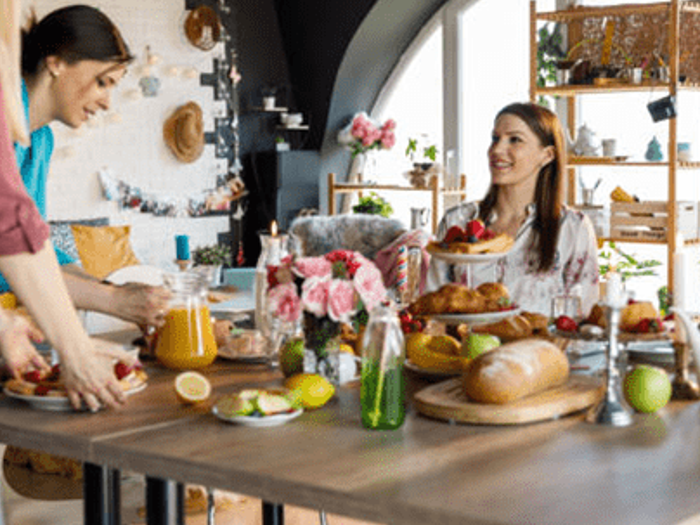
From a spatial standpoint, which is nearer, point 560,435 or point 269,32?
point 560,435

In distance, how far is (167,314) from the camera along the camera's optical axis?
2418 mm

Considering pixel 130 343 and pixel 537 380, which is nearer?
pixel 537 380

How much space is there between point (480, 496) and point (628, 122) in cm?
550

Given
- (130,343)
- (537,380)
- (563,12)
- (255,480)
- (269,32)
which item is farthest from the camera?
(269,32)

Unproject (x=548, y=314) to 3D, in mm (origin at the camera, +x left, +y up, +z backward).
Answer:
(-533, -140, -3312)

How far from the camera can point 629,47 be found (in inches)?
241

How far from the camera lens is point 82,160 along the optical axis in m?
6.62

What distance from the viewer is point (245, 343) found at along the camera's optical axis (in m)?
2.46

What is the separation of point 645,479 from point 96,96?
1773 mm

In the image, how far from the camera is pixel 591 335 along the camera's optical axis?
2.12m

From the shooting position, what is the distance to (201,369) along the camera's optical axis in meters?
2.37

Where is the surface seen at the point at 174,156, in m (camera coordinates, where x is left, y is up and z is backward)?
(1.02, 0.61, -7.14)

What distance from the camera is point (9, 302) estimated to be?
2.98 metres

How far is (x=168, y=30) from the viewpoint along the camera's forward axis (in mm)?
7017

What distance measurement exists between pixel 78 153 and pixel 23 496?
414 centimetres

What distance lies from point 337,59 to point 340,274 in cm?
562

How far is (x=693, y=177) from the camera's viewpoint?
258 inches

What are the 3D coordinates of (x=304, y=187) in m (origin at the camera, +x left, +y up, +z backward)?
(0.29, 0.47, -7.71)

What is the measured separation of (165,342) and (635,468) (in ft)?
3.48

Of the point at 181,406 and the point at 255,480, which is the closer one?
the point at 255,480

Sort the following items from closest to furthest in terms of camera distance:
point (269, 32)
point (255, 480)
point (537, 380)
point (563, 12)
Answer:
point (255, 480) < point (537, 380) < point (563, 12) < point (269, 32)

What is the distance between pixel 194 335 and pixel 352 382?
0.33 m
